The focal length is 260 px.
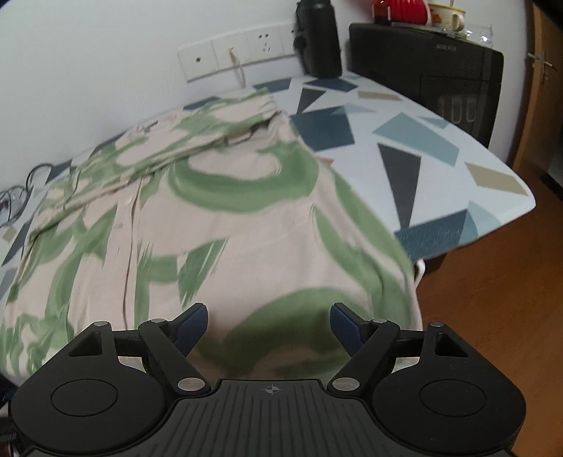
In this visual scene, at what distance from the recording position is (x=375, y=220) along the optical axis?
7.72 inches

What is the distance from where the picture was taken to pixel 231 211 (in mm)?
232

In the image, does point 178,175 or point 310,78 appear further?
point 310,78

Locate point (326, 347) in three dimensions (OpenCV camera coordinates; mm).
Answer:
(37, 68, 160)

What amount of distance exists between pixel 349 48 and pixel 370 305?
674 millimetres

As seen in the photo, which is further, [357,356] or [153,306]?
[153,306]

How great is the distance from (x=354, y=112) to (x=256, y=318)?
34.1 cm

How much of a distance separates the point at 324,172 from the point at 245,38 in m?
0.492

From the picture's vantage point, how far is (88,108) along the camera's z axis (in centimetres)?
49.9

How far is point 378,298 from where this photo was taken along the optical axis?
0.176 metres

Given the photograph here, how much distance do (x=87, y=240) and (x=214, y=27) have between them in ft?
1.764

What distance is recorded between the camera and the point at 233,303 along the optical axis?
182 millimetres

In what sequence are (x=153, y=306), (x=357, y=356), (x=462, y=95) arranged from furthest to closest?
1. (x=462, y=95)
2. (x=153, y=306)
3. (x=357, y=356)

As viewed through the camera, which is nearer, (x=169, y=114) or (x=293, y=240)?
(x=293, y=240)

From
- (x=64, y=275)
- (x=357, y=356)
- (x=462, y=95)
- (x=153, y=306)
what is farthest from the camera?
(x=462, y=95)

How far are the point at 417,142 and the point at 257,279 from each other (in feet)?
0.856

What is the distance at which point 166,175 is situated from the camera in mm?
300

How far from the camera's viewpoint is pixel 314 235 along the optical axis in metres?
0.203

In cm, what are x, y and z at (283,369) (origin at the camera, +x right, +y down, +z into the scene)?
(1.0, 8.3, 15.9)

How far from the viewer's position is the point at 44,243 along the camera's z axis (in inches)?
11.65

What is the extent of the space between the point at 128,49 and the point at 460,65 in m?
0.721

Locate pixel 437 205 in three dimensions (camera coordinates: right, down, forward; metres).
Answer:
(0.154, -0.034, 0.204)

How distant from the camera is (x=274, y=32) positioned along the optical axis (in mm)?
487
